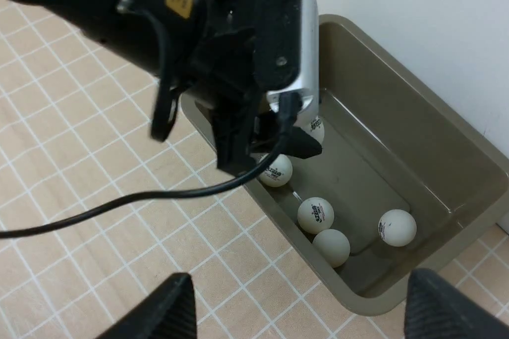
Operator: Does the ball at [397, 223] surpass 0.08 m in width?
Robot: no
